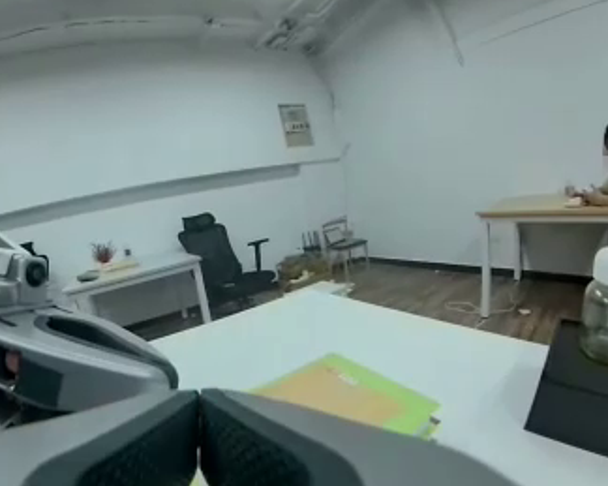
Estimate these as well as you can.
How far is pixel (359, 263) from pixel (259, 136) in m? Answer in JSON.
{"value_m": 2.16}
Give the depth of pixel (359, 263) relative to the camera. Report lengths in m. Answer in JSON.
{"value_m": 4.09}
Say the depth of pixel (259, 136). Report lengths in m. Answer in JSON.
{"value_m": 3.20}
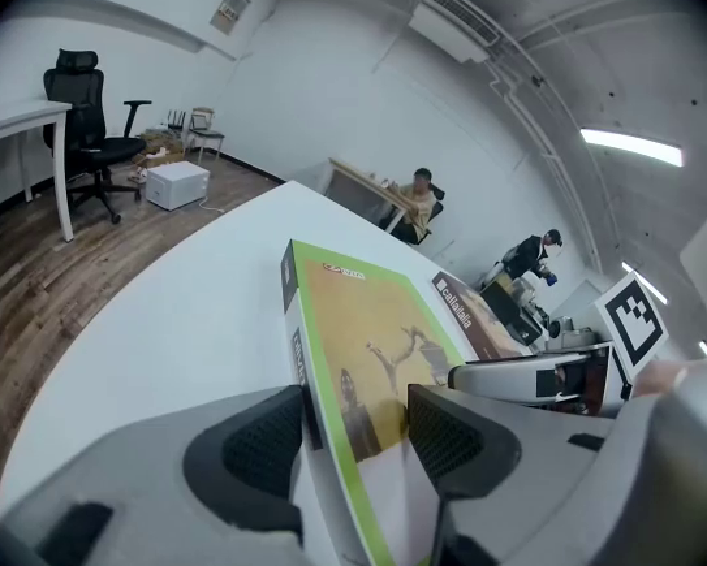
How far is pixel (405, 335) from pixel (374, 345) in m? Answer in JSON.
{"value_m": 0.04}
Give the depth of pixel (374, 345) relative to the camera. Report lengths in m. Answer in JSON.
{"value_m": 0.14}
Say the depth of pixel (522, 298). Report lengths in m. Answer in JSON.
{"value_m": 0.48}
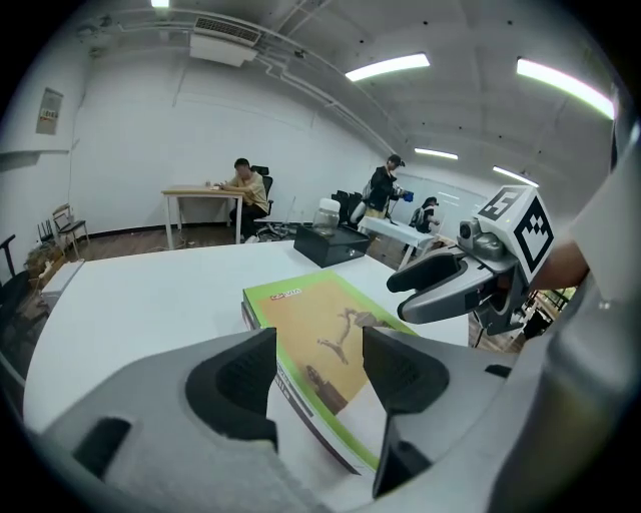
How far is pixel (212, 239) from pixel (284, 164) in m? Answer in JSON.
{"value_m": 2.05}
Give the depth of pixel (238, 212) relative to the camera. Report lengths in m. Answer in JSON.
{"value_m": 1.86}
Say the depth of pixel (323, 308). Report lengths in m. Answer in JSON.
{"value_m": 0.19}
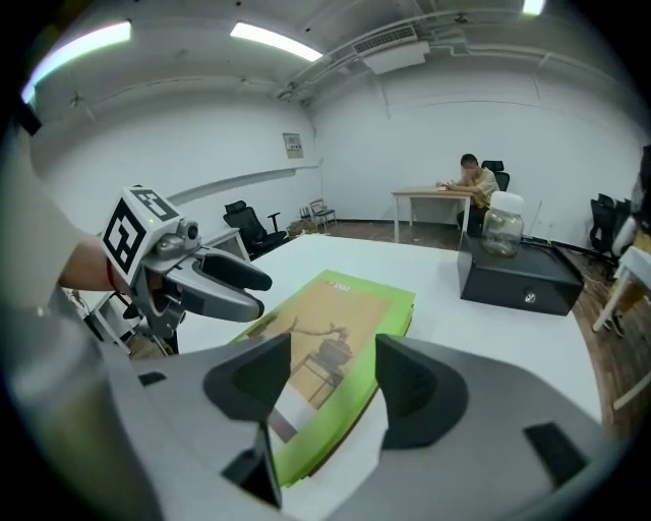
How far is pixel (445, 207) from pixel (246, 357) in m? Answer in JSON.
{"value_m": 3.17}
Give the depth of pixel (246, 357) relative to the camera. Report lengths in m. Answer in JSON.
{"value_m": 0.07}
Say the depth of pixel (320, 231). Report lengths in m. Answer in JSON.
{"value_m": 3.37}
